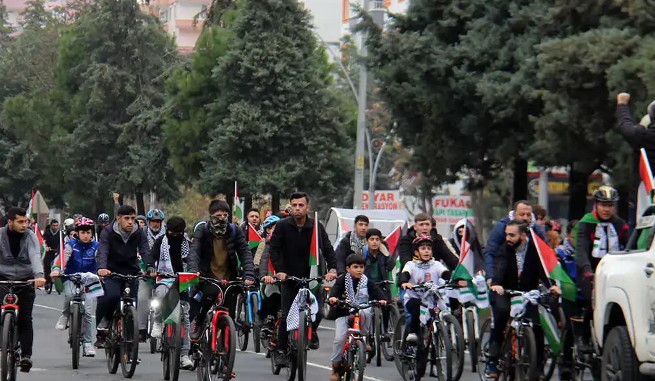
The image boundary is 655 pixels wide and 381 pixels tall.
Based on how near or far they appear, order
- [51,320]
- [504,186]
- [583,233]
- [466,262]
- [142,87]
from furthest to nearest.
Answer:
[142,87]
[504,186]
[51,320]
[466,262]
[583,233]

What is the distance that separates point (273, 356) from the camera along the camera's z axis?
58.8 ft

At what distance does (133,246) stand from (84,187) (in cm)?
5270

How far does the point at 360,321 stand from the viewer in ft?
53.0

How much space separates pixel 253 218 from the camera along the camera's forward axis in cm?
2701

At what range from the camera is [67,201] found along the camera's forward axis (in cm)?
7364

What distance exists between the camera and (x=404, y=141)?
116 feet

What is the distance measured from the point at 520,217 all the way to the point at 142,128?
49.2m

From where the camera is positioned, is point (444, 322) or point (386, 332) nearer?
point (444, 322)

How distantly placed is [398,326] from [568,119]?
38.8 ft

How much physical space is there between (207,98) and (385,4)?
1850cm

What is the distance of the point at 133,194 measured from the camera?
2729 inches

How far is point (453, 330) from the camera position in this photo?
1633 cm

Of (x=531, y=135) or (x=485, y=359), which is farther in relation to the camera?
(x=531, y=135)

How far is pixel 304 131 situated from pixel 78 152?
623 inches

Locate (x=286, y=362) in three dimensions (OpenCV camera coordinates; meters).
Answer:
(-0.42, 1.77, 17.48)

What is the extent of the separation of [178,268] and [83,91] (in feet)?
173

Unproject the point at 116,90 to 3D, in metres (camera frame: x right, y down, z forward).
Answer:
(-8.34, -3.94, 67.13)

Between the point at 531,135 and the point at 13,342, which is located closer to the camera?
the point at 13,342

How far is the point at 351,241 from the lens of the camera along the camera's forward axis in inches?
844

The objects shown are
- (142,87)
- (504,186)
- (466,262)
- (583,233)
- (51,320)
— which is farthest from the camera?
(142,87)

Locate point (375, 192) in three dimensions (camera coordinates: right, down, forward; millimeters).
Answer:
(1268, 60, 44652)

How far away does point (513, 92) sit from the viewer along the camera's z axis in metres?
31.1
